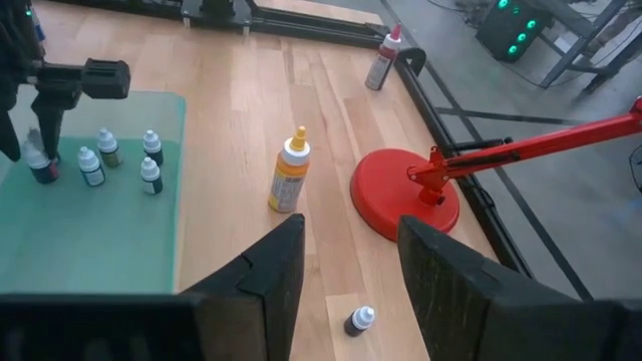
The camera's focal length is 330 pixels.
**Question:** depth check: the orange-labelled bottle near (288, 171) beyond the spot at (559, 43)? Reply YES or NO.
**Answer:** NO

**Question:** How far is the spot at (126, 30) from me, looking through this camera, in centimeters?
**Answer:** 55 cm

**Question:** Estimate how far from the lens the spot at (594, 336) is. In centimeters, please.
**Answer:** 4 cm

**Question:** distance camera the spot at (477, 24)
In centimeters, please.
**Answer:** 383 cm

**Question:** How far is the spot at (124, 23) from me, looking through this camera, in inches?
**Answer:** 22 in

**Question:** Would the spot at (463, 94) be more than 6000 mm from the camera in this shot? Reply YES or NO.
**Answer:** NO

